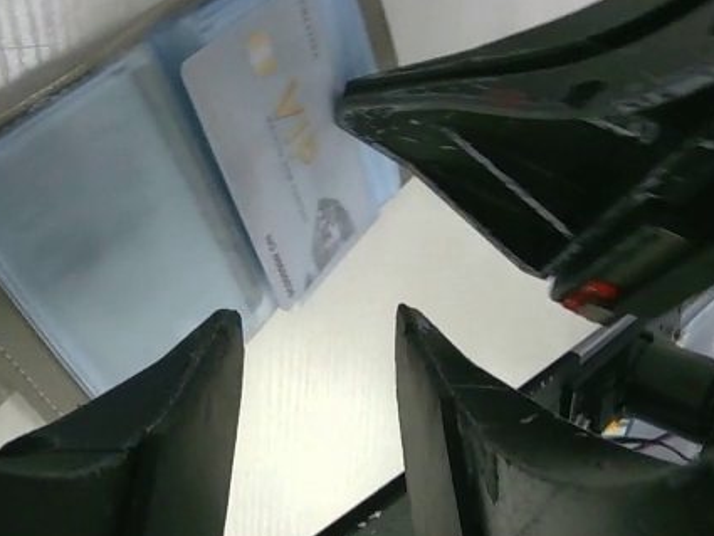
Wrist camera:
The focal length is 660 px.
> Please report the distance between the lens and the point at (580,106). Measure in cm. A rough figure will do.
15 cm
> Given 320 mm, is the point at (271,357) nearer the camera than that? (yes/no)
Yes
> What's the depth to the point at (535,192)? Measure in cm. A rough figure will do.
19 cm
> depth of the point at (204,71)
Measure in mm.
166 mm
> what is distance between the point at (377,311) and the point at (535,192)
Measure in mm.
104 mm
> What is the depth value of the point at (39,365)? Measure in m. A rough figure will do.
0.17 m
